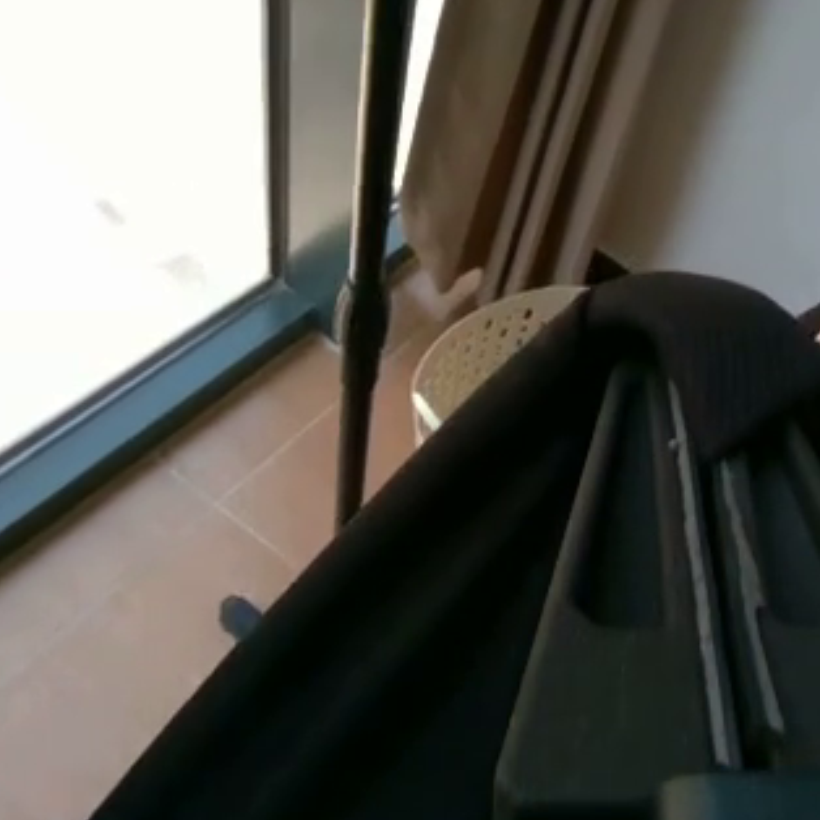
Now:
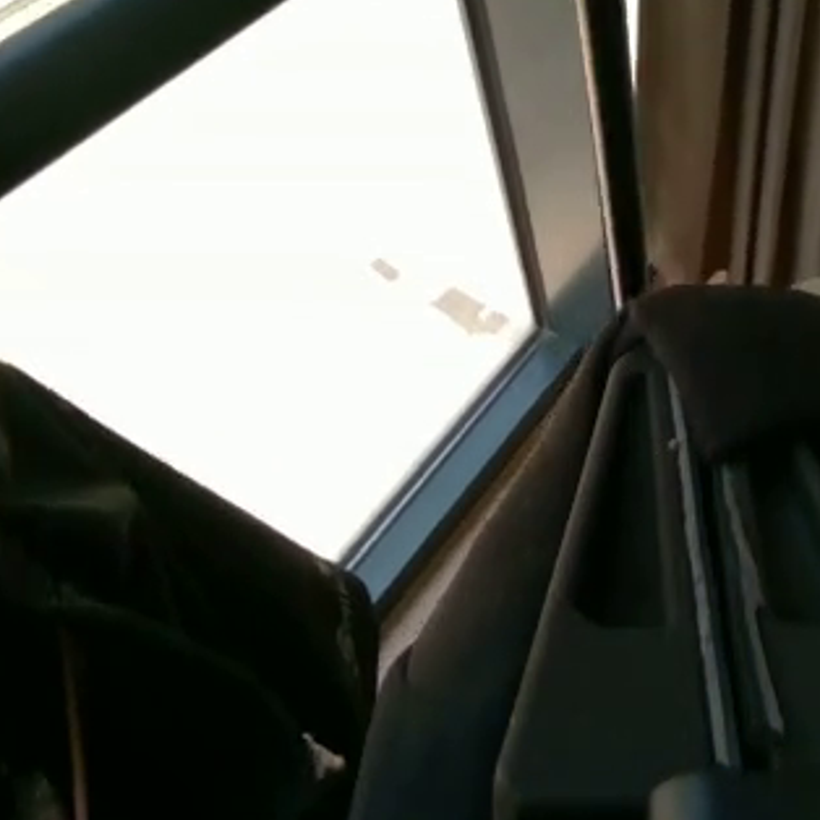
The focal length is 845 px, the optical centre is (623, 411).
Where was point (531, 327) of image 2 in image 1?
[264, 278]
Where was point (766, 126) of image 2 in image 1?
[551, 131]
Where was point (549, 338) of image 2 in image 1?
[282, 291]
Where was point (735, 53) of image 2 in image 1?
[536, 48]
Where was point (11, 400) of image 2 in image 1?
out of view
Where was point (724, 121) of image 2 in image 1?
[512, 114]
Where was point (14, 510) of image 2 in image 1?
out of view
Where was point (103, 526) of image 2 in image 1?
out of view
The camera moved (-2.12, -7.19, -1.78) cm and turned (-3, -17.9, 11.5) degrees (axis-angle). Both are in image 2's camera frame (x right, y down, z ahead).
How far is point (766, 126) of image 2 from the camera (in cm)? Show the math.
In image 1: (551, 131)
Lens distortion: small
With the camera's turn undone = (551, 131) rotated by (3, 17.9, -11.5) degrees = (756, 71)
Shift in y = 71 − 126 = -55 px
Pixels from centre = 71 − 411 = -340 px
Depth = (focal length × move down − pixels from centre × move ahead) / shift = (845 × (-7.19) − (-340) × (-1.78)) / (-55) = (-6075.55 − 605.2) / (-55) = -6680.75 / (-55) = 121.5 cm
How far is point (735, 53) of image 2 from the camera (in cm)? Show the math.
In image 1: (536, 48)
Lens distortion: small
With the camera's turn undone = (536, 48) rotated by (3, 17.9, -11.5) degrees = (724, -8)
Shift in y = -8 − 53 = -61 px
Pixels from centre = -8 − 411 = -419 px
Depth = (focal length × move down − pixels from centre × move ahead) / shift = (845 × (-7.19) − (-419) × (-1.78)) / (-61) = (-6075.55 − 745.82) / (-61) = -6821.37 / (-61) = 111.8 cm
